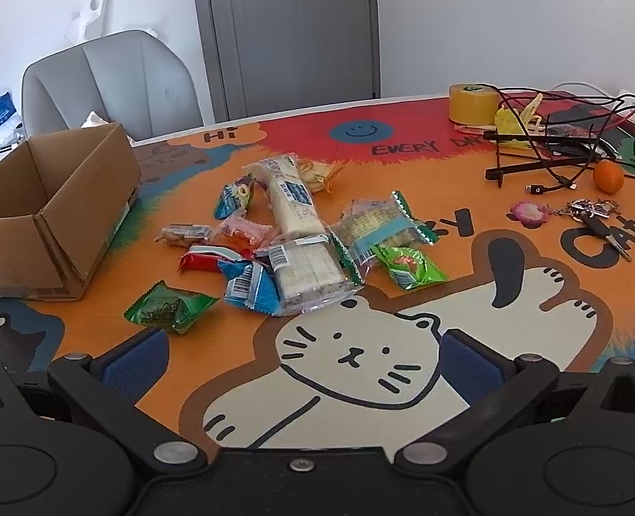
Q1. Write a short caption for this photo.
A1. Wrapped snacks on a colourful cartoon-cat table

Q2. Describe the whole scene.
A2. A pile of wrapped snacks in assorted colours lies on a table with a bright orange surface decorated with cartoon animals. An open cardboard box is on the left, while tangled black cables, a roll of yellow tape, a small orange ball-like object and some keys are on the right. A grey chair stands behind the table, and the dark gripper reaches in at the bottom.

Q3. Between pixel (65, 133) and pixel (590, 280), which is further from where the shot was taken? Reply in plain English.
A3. Pixel (65, 133) is further.

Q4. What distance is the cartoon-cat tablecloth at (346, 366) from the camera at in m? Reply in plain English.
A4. Looks like 0.29 metres.

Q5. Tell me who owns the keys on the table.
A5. I can't tell from the photo who owns the keys.

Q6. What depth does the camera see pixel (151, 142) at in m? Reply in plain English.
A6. Approximately 0.64 metres.

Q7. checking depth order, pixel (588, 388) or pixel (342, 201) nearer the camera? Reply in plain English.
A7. Pretty sure it's pixel (588, 388).

